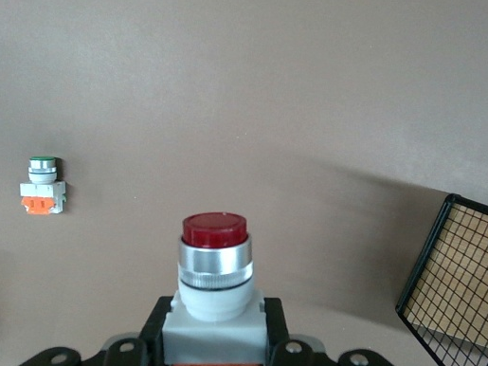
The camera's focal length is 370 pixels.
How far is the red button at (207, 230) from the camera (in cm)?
13.1
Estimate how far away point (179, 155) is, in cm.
41.9
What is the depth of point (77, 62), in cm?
40.2
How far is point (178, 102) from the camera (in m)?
0.408
